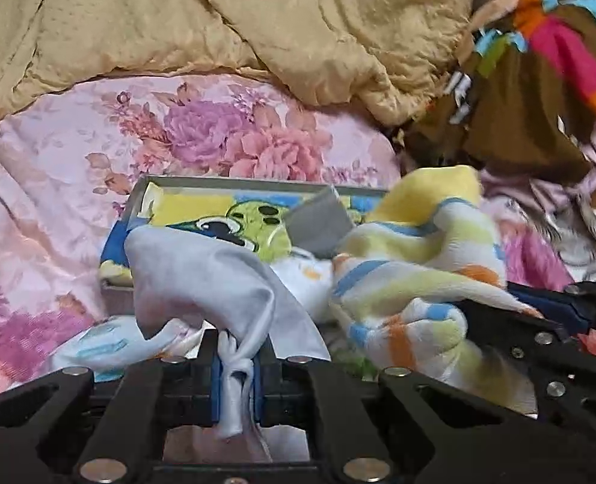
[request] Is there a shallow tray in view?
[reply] Yes.
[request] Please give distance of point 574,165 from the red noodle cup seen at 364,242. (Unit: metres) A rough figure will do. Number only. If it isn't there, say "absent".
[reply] absent
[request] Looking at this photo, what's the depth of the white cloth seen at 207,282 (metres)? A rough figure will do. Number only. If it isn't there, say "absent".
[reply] 0.15
